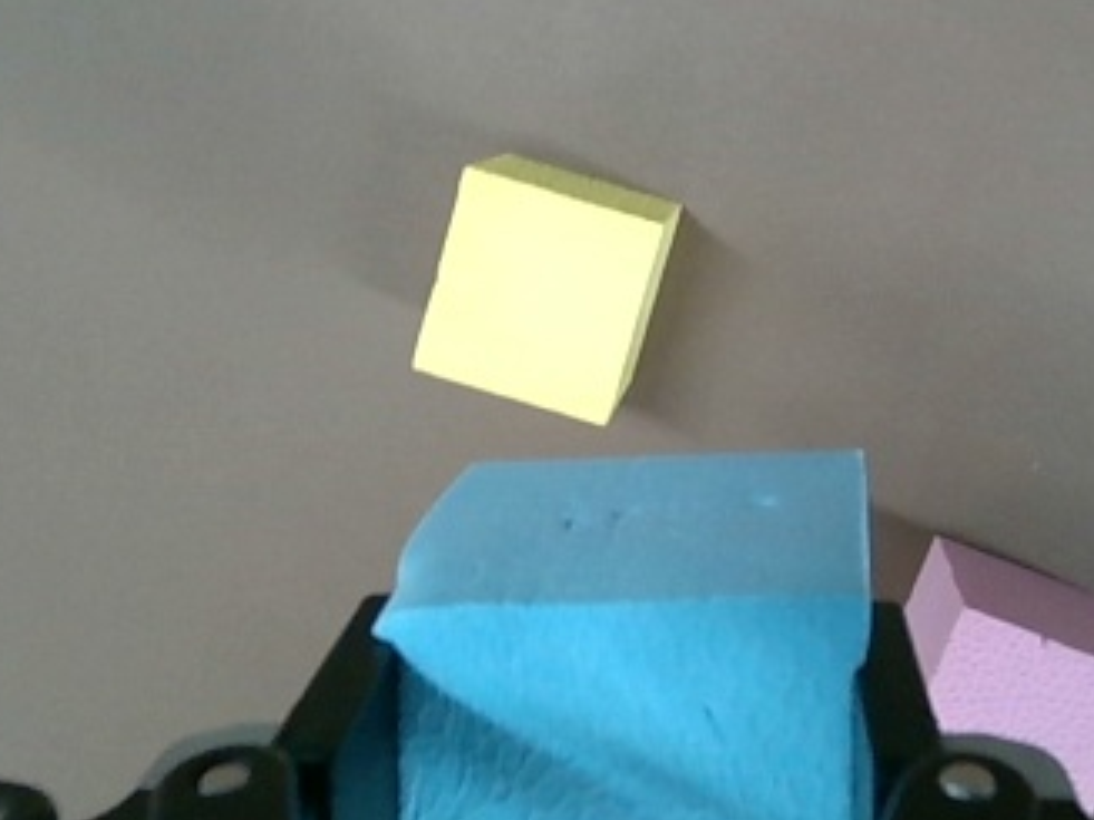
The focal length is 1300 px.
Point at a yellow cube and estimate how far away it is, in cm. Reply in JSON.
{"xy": [550, 286], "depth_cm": 37.7}
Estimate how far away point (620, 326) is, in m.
0.377
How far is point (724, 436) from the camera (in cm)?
44.0
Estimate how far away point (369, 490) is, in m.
0.450
